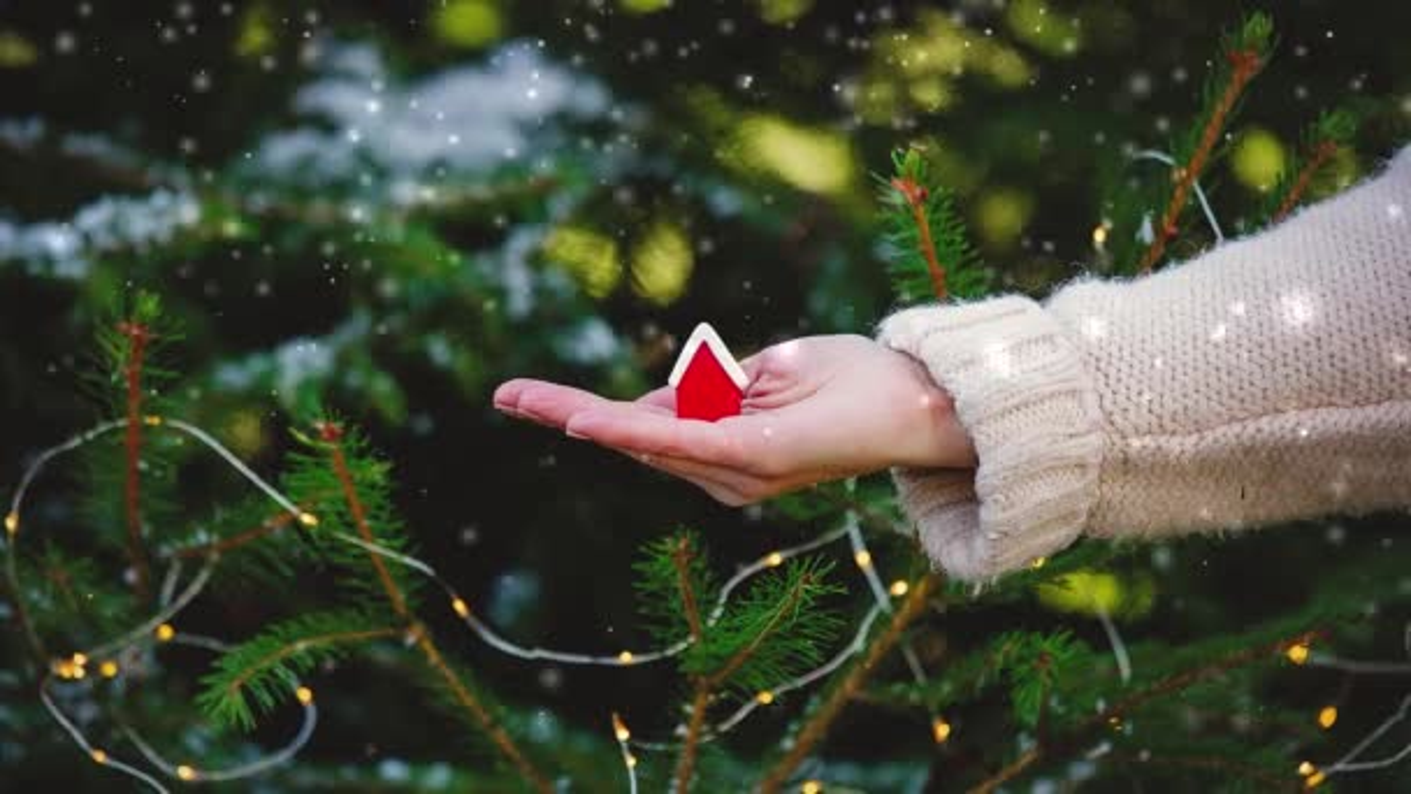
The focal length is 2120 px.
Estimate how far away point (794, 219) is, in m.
1.183
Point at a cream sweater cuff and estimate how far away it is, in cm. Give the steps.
Location: (1006, 432)
Edge pixels: (992, 300), (1012, 569)
Size in pixels = sqrt((1012 - 992)**2 + (569 - 300)**2) = 270 px
Real size ~ 10.3 cm
Depth = focal length * real size / size in pixels = 2120 * 10.3 / 270 = 80.9 cm
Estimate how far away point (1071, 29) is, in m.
1.210
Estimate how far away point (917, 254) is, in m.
0.916
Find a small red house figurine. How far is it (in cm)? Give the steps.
Location: (706, 377)
Edge pixels: (702, 323), (713, 421)
Size in pixels = sqrt((713 - 702)**2 + (421 - 323)**2) = 99 px
Real size ~ 3.9 cm
Depth = focal length * real size / size in pixels = 2120 * 3.9 / 99 = 83.5 cm
